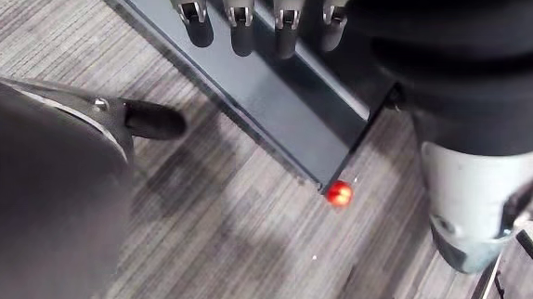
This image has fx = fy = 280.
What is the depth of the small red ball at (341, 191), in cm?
63.5
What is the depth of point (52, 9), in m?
0.499
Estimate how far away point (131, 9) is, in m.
0.423
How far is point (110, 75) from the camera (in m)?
0.530
